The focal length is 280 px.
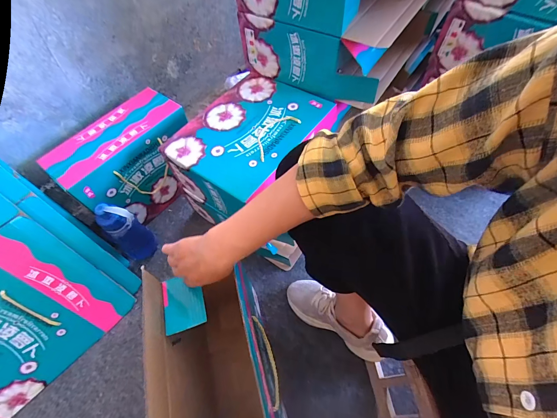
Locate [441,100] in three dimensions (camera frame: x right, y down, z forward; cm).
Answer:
(13.6, -9.1, 23.6)

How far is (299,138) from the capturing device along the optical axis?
627 mm

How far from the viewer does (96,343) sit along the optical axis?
27.38 inches

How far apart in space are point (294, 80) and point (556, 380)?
691 mm

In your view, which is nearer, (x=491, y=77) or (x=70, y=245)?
(x=491, y=77)

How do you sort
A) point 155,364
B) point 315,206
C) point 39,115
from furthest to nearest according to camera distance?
point 39,115 > point 155,364 > point 315,206

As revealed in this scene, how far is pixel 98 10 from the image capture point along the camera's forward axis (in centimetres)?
69.1

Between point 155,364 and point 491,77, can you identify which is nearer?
point 491,77

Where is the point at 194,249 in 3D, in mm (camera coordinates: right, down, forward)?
(-109, 52, 368)

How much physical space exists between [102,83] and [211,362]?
2.610 feet

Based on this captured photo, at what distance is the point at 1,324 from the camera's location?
57.6cm

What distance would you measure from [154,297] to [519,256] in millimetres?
462

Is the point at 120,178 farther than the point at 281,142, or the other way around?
the point at 120,178

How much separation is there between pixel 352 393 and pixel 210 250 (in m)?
0.503

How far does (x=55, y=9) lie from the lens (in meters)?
0.632

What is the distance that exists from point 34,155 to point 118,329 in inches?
19.33

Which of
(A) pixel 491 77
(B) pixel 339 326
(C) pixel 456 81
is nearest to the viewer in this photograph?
(A) pixel 491 77

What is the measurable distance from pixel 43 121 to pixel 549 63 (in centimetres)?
93.3

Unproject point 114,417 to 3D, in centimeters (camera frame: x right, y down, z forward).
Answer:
(-35.7, 45.4, 61.7)

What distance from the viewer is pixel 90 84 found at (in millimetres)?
771

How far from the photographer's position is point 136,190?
2.529 feet

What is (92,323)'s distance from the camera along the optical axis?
2.242 ft

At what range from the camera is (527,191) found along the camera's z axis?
0.696 feet
